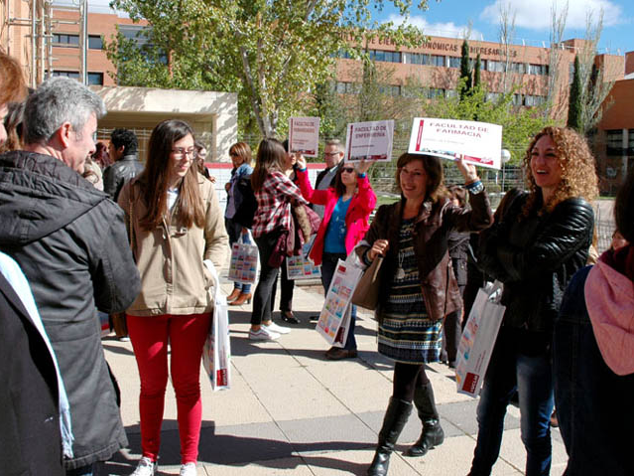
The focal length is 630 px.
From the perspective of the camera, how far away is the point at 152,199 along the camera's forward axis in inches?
135

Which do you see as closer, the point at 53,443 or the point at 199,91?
the point at 53,443

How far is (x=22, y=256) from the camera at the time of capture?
7.01 feet

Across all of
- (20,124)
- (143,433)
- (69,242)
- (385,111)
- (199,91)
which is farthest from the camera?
(385,111)

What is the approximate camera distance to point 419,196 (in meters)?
3.75

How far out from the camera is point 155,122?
2932 cm

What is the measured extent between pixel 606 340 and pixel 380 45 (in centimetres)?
5990

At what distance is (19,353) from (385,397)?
3804mm

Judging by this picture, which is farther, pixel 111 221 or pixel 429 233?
pixel 429 233

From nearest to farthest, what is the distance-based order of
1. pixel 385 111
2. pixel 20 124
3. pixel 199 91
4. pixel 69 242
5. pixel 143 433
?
pixel 69 242 → pixel 20 124 → pixel 143 433 → pixel 199 91 → pixel 385 111

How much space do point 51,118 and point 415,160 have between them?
2146mm

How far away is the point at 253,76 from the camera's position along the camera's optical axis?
24455 millimetres

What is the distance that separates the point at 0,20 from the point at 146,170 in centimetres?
1374

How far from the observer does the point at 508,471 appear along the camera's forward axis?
3.71 metres

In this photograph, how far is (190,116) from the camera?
1037 inches

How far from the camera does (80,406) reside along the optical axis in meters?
2.20

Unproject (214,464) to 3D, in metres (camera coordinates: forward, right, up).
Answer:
(3.74, -0.61, -1.34)

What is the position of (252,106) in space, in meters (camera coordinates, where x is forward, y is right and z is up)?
(25.99, -2.66, 5.41)

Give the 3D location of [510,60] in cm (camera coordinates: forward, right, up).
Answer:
(5577, 1714, 1574)

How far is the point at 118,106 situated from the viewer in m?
24.3

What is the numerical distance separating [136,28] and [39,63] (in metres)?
33.0

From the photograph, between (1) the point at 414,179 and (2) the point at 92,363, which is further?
(1) the point at 414,179

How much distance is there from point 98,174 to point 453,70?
56046 millimetres
